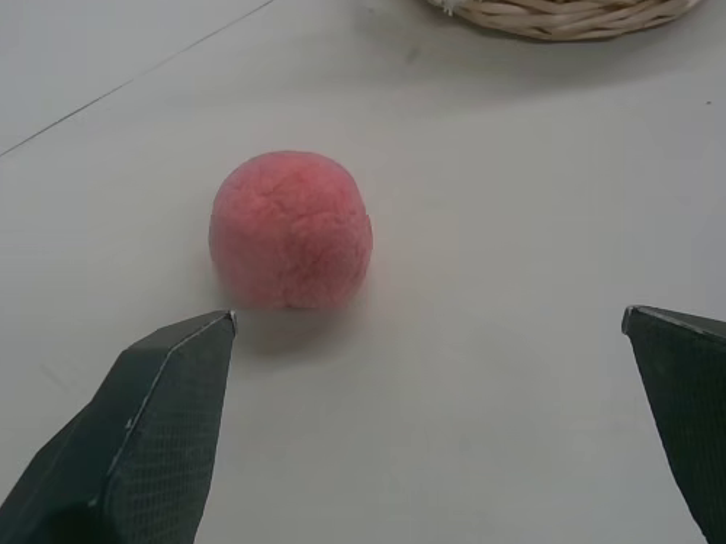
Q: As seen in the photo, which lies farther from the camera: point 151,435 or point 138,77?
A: point 138,77
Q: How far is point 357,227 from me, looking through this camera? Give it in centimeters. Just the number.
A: 18.6
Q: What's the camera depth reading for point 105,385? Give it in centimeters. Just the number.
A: 6.8
